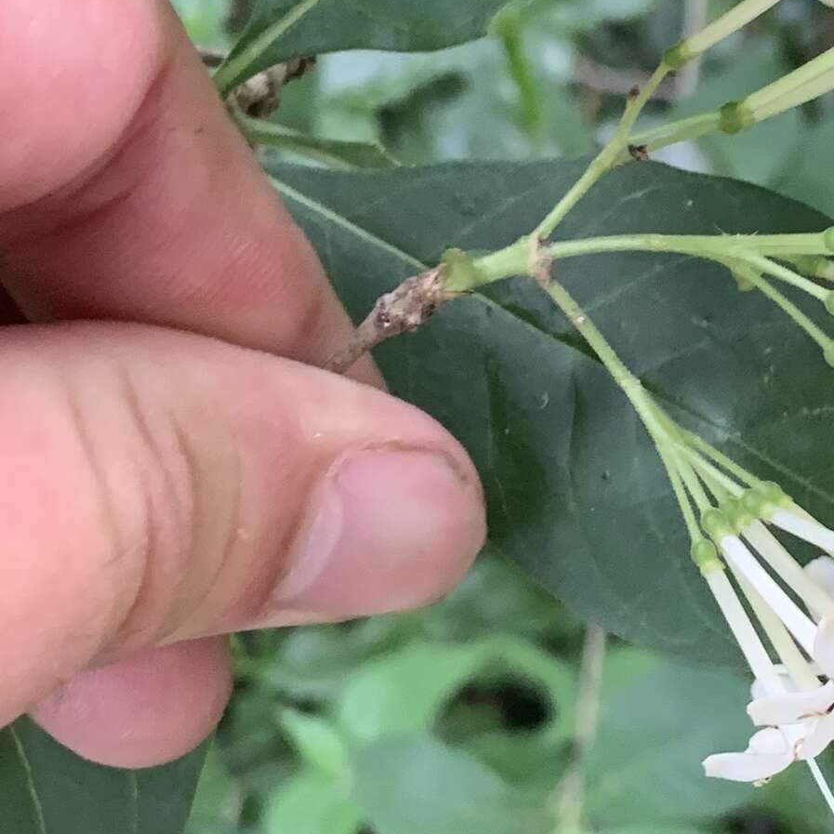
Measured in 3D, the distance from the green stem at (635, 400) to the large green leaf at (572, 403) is 2.0 cm.
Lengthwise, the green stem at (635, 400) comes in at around 2.0 cm.
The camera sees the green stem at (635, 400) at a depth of 14.1 cm.
